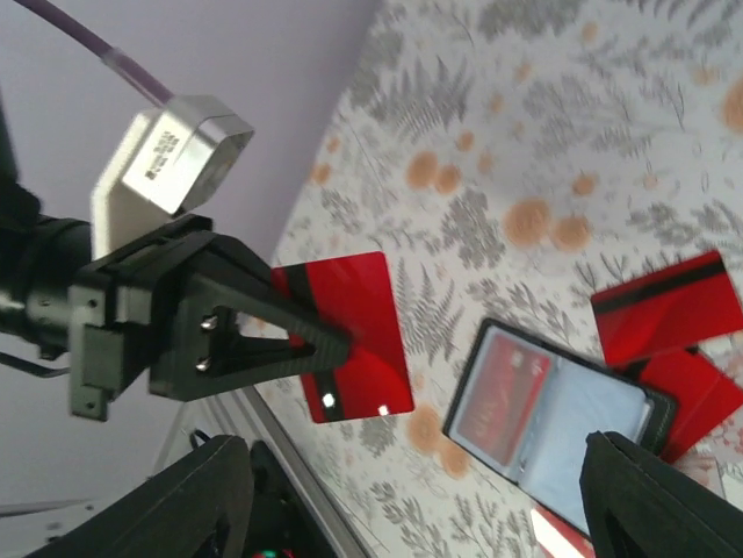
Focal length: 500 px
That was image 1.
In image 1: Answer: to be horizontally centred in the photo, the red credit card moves left.
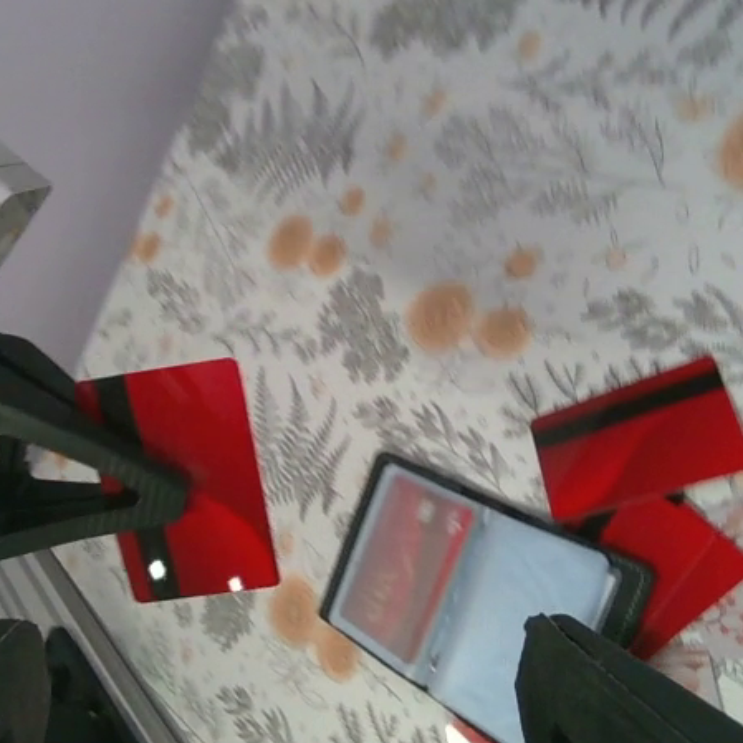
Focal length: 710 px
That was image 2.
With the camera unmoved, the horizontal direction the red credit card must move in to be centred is left.
